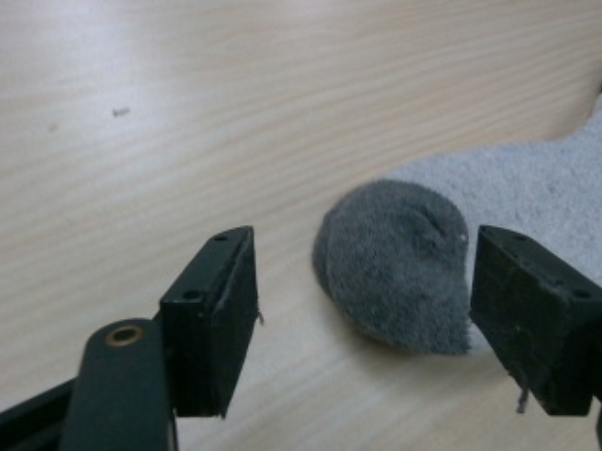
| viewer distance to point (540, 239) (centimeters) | 16.7 |
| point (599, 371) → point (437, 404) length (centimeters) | 9.0 |
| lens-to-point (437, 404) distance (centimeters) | 14.5 |
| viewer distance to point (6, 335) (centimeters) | 15.2 |
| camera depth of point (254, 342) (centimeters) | 15.5 |
